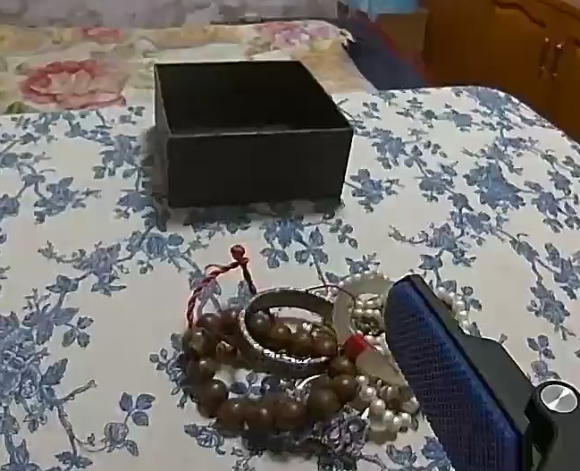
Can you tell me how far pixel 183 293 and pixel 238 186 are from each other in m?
0.094

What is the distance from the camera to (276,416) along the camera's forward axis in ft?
0.775

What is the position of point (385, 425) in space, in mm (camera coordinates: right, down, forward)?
(49, 92, 252)

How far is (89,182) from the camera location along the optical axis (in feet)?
1.253

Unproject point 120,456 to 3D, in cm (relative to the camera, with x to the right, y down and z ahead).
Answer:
(-6.9, 10.1, 22.4)

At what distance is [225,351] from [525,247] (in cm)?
23.5

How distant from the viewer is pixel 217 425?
0.810 ft

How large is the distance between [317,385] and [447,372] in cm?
16.2

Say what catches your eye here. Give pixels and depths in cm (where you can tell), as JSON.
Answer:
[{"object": "silver bangle", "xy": [288, 332]}, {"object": "bed", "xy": [96, 59], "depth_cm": 125.7}, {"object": "red cord", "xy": [241, 255]}]

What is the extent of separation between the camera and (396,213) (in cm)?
39.9

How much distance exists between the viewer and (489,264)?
363 mm

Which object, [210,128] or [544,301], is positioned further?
[210,128]

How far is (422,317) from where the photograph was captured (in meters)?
0.104

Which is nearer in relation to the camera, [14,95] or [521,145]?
[521,145]

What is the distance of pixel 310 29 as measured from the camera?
5.057ft

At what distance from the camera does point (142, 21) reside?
6.819ft

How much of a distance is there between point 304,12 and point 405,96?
1.910 m

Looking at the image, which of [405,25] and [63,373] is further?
[405,25]
